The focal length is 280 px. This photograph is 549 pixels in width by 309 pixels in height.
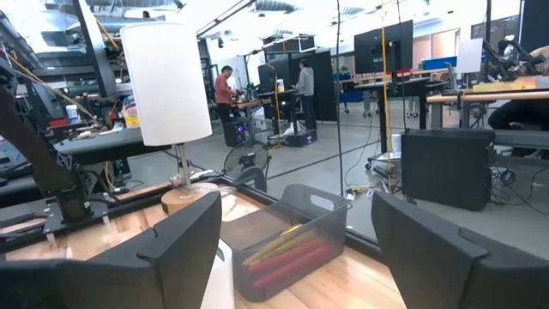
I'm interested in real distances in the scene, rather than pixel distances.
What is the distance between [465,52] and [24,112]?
2.657 metres

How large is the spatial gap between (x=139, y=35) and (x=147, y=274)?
0.627m

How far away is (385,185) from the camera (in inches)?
104.85

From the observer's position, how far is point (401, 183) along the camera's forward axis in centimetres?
253.3

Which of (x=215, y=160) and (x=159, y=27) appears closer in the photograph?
(x=159, y=27)

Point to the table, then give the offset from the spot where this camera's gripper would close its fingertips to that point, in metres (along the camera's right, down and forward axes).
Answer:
[249, 105], offset (-0.419, -0.851, 4.448)

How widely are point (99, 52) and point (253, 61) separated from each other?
4458 mm

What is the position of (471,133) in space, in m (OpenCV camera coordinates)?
(1.473, -0.170, 2.064)

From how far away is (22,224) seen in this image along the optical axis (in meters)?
0.687

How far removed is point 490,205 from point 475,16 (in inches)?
143.38

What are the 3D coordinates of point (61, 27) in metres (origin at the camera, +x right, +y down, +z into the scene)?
(-3.385, -2.039, 4.387)

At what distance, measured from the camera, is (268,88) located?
499.1 cm

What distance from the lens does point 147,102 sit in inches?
23.55

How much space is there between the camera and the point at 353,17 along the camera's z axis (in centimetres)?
468.9

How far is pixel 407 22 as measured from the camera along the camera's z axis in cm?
239.3

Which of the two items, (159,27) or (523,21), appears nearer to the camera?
(159,27)

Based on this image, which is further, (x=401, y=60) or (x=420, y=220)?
(x=401, y=60)

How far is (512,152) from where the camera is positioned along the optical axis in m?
2.598
